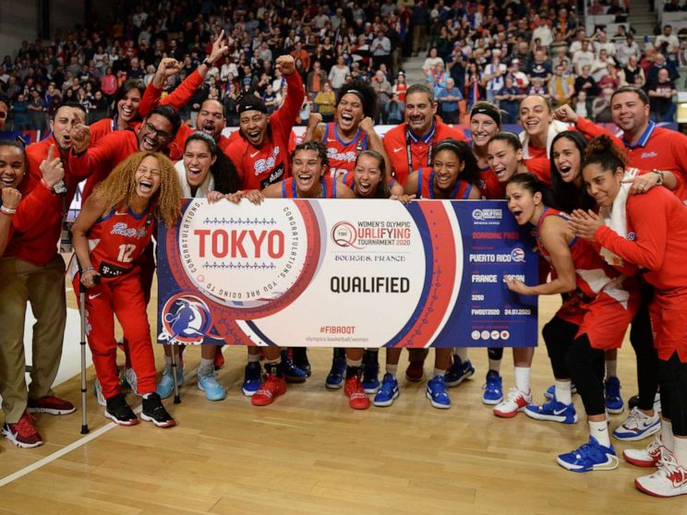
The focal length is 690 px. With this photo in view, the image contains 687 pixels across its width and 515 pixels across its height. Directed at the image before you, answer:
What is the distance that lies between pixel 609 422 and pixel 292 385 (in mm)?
2140

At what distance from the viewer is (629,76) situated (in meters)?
13.8

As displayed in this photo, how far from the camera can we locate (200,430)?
4.12 meters

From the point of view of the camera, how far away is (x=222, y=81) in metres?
15.6

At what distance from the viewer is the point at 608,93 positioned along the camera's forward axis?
42.8ft

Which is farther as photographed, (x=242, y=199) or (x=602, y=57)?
(x=602, y=57)

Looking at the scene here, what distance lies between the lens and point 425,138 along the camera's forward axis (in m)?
4.83

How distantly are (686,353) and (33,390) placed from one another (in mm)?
3754

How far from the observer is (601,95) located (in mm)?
13305

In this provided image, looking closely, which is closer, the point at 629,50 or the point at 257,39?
the point at 629,50

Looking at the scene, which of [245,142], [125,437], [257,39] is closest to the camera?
[125,437]

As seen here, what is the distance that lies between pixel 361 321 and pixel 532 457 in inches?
49.5

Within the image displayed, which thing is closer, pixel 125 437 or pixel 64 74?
pixel 125 437

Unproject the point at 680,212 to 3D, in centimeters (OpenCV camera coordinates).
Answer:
(164, -22, 346)

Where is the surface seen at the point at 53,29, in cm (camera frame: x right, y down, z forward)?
(-1050, -823, 2428)

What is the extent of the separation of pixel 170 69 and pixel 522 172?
2.53 m

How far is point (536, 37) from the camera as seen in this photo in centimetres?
1540

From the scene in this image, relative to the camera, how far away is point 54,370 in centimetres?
432

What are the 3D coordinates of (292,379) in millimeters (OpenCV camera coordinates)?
(-382, 909, 5092)

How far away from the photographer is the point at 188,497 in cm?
328

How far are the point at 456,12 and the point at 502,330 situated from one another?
15.3m

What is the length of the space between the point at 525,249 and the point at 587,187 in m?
0.78

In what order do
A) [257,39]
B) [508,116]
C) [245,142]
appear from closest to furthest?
[245,142], [508,116], [257,39]
